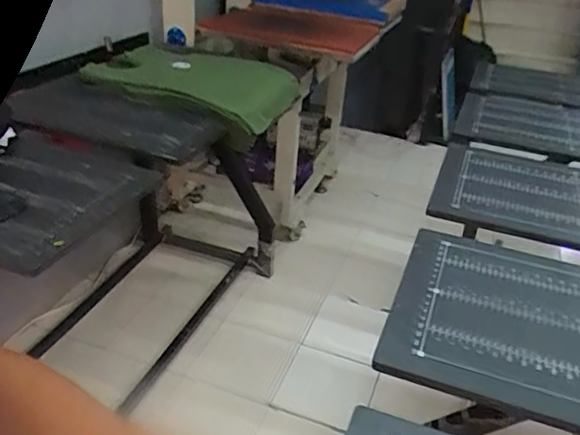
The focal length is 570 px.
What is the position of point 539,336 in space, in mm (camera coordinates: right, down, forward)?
(369, 176, 838)

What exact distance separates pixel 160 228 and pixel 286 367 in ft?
2.86

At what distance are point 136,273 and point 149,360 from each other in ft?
1.10

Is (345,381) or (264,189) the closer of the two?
(345,381)

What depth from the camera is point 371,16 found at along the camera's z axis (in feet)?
6.37

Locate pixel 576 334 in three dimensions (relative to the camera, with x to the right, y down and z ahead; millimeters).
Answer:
(432, 176, 851)

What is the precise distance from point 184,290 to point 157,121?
860 millimetres

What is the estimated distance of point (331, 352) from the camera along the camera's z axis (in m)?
1.87

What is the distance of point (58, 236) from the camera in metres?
0.97

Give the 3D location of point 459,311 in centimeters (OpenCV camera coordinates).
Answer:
(26.2, 14.5, 87.4)

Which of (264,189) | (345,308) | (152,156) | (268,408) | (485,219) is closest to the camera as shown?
(485,219)

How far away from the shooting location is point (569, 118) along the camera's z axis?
1574mm

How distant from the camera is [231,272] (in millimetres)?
2087

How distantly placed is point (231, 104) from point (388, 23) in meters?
0.70

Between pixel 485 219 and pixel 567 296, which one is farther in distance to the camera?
pixel 485 219

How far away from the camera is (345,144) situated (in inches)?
116.25

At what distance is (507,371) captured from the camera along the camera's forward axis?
2.558 ft

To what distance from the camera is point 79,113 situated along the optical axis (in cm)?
136.6

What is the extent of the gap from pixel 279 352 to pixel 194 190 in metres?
0.99

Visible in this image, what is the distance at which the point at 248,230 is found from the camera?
2.27 m

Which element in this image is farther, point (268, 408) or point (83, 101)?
point (268, 408)

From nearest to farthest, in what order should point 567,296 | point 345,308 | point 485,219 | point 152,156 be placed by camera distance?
point 567,296, point 485,219, point 152,156, point 345,308

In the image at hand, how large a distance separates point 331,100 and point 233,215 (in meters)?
0.65
